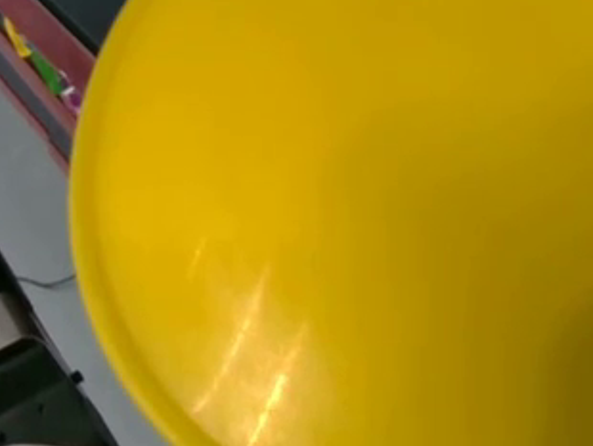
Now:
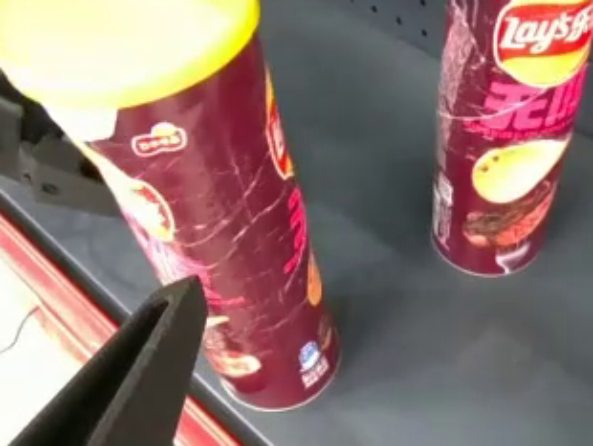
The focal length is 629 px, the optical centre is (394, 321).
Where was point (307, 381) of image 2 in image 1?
hidden
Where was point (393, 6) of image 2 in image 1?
out of view
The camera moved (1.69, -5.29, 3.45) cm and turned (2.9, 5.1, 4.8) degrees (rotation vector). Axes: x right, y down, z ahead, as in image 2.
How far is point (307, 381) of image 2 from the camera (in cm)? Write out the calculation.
In image 1: hidden, so can't triangulate
Estimated depth ≈ 30.5 cm
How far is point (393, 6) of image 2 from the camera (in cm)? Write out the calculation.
In image 1: out of view, so can't triangulate
Estimated depth ≈ 46.2 cm
